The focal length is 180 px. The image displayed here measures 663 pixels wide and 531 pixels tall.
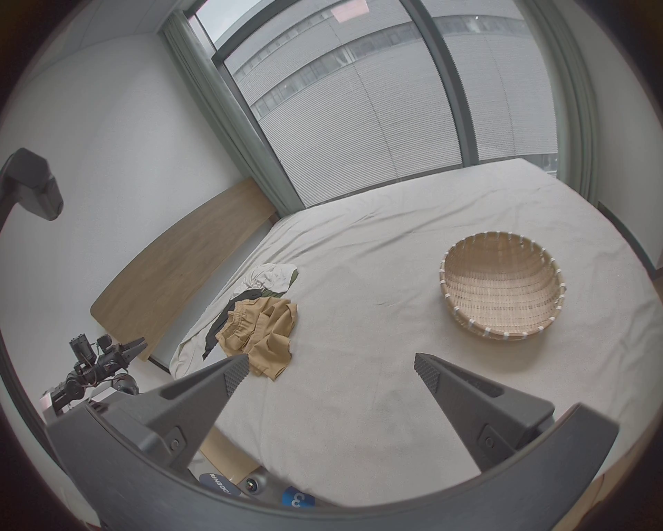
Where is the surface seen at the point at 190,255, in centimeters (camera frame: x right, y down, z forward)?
(-85.6, -6.9, 91.4)

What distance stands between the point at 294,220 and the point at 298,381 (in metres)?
1.177

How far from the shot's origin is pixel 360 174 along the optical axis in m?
1.241

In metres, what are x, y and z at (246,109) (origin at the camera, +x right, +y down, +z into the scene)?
(-0.685, -1.270, 1.072)

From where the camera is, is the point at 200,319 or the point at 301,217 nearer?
the point at 200,319

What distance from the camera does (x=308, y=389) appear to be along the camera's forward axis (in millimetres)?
364

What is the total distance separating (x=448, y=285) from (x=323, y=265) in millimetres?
462

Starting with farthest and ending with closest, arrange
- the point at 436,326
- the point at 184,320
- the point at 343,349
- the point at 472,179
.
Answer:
the point at 184,320, the point at 472,179, the point at 343,349, the point at 436,326

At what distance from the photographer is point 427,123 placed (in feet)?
2.878

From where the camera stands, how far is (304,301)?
1.991ft

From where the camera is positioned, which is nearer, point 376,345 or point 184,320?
point 376,345

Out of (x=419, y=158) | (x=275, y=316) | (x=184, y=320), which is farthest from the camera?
(x=419, y=158)

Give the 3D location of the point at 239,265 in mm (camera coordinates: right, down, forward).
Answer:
(-688, -8, 1258)

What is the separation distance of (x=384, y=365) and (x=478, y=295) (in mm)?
270

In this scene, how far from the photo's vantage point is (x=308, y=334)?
19.49 inches

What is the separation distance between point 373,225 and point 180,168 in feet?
4.381

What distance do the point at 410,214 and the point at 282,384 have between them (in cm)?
77.0

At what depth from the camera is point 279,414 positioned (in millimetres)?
336

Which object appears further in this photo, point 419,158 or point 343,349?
point 419,158

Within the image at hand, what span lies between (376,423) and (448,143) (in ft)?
4.809

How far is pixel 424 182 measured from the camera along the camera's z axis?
926 mm

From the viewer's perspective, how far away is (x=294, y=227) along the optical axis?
1.241 metres

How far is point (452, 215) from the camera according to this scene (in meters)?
0.588
